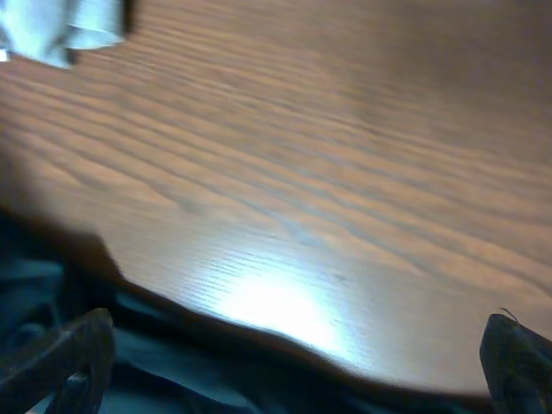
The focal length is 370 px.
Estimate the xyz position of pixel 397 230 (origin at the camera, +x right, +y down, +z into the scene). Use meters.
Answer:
(0.084, 0.016, 0.253)

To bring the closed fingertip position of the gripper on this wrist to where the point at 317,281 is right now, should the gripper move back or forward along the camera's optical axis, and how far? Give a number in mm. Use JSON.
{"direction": "forward", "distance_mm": 172}

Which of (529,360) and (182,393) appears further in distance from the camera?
(182,393)

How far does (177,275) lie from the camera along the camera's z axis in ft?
0.95

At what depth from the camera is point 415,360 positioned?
0.26 m

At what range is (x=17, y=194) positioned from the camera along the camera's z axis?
317 mm

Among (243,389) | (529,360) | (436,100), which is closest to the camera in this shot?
(529,360)

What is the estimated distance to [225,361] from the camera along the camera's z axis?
0.908 ft

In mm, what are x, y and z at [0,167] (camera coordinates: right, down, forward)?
(-227, -33, 319)

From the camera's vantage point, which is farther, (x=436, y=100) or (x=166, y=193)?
(x=166, y=193)

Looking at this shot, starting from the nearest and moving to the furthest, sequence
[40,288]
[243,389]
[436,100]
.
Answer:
[436,100] < [243,389] < [40,288]

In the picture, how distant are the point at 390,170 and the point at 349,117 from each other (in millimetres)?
47

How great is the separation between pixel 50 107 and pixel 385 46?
0.863 ft

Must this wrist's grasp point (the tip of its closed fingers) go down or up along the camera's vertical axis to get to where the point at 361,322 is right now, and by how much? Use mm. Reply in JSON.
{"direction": "down", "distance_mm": 48}

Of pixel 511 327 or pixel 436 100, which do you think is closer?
pixel 511 327

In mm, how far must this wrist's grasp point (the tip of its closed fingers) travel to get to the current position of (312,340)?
187

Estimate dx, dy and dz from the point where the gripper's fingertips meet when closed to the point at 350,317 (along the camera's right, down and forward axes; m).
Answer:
(0.048, 0.045, 0.168)

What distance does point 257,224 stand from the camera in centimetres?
27.5

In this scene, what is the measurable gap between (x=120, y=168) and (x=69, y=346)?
238 mm

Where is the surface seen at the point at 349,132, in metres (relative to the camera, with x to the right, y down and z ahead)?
(0.051, -0.052, 0.257)

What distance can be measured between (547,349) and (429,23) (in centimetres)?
23.3

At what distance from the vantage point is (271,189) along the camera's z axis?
10.66 inches

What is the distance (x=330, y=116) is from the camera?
0.26 meters

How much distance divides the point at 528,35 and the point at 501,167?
8.7 cm

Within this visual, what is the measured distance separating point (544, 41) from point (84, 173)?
13.45 inches

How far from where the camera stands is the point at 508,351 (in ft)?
0.26

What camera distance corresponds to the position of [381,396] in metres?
0.26
